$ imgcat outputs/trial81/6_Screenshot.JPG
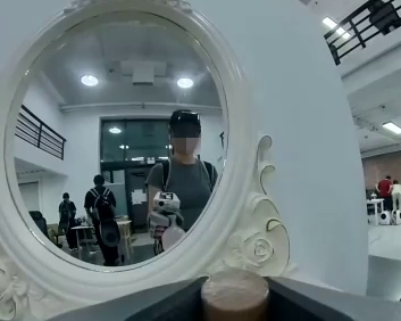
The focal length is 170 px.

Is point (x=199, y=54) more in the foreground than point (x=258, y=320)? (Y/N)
N
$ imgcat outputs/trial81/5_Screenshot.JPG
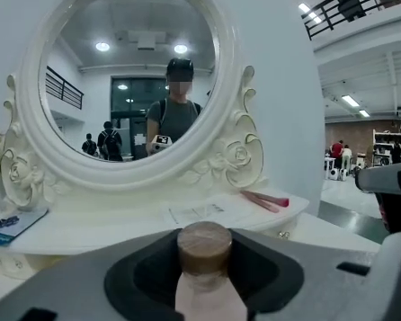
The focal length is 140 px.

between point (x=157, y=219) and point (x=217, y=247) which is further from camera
It's point (x=157, y=219).
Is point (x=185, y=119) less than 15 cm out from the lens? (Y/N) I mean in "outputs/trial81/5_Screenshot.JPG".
N
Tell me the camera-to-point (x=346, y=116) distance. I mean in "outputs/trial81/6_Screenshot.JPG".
52.6 cm.
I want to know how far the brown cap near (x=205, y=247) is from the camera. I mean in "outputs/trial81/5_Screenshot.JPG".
Maybe 7.5 cm.
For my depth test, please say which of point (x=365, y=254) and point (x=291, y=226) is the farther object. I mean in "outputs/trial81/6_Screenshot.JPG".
Looks like point (x=365, y=254).
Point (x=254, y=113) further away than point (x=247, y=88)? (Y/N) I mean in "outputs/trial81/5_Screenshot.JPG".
Y
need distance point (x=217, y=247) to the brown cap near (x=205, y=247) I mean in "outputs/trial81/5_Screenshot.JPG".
My estimate is 0.8 cm.
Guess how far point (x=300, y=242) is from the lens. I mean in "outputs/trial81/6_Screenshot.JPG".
I'd estimate 34.2 cm.
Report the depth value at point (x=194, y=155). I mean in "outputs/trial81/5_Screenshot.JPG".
It's roughly 26.8 cm from the lens.
